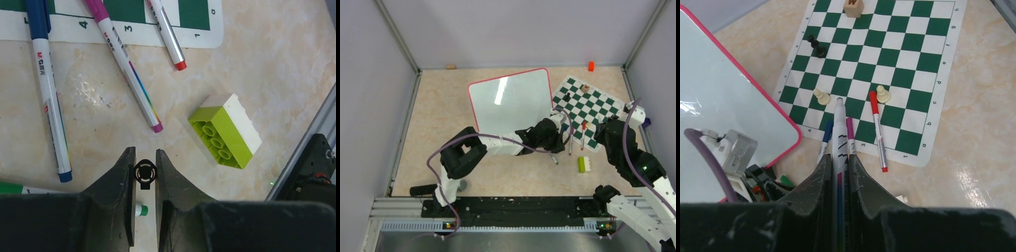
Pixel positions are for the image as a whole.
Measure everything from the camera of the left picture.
Input: I'm curious how wide the lime-and-white brick at (225, 132) is. In cm, please.
Output: About 4.9 centimeters, judging by the image.
Input: farther from camera: the metal rail at (333, 105) or the small black marker cap at (145, 171)?
Output: the metal rail
Input: Length of the lime-and-white brick at (225, 132) (cm)?
Output: Looks like 7.2 centimeters.
Input: Report the depth value at the lime-and-white brick at (225, 132). In cm, please.
Output: Roughly 20.3 centimeters.
